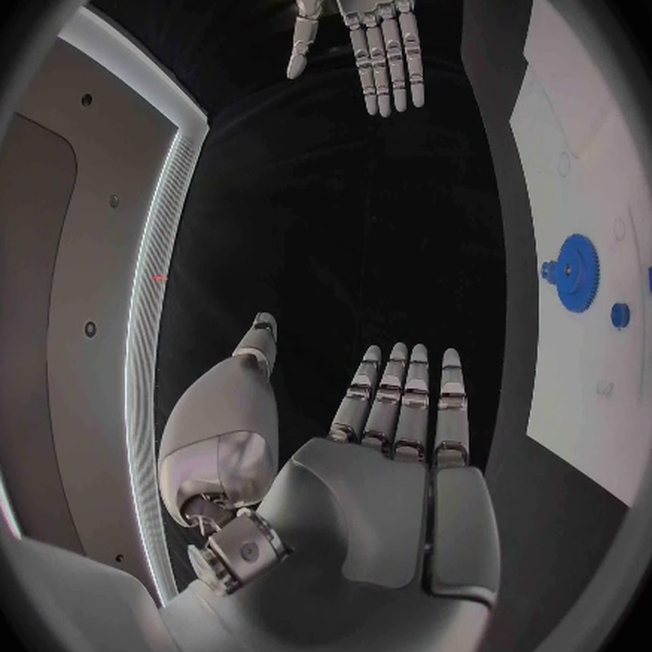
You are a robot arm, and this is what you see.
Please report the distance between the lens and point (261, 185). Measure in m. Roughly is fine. 0.64 meters
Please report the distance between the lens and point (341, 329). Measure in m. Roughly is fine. 0.51 meters
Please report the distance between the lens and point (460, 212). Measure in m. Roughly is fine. 0.41 meters
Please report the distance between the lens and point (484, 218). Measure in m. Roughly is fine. 0.37 meters
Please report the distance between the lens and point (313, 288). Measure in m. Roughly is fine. 0.55 meters
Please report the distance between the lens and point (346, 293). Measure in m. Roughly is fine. 0.51 meters
